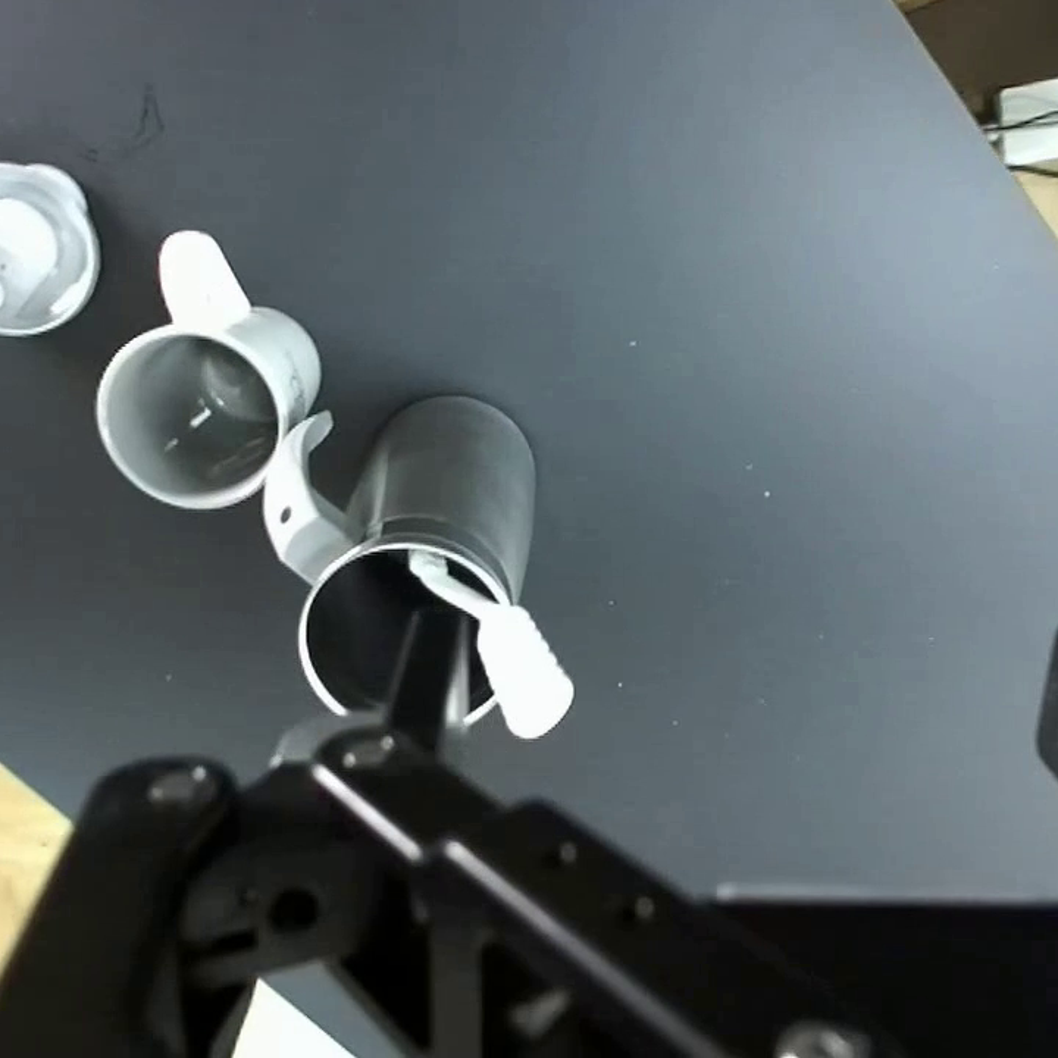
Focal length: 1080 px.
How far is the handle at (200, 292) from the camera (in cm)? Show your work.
Physical size ~ 4.6 cm
Edges: (169, 235), (220, 327)
Apparent size = sqrt((220 - 169)**2 + (327 - 235)**2) = 105 px
Distance = focal length * physical size / apparent size = 1080 * 4.6 / 105 = 47.3 cm
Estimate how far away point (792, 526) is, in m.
0.65
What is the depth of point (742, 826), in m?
0.72
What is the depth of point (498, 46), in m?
0.55
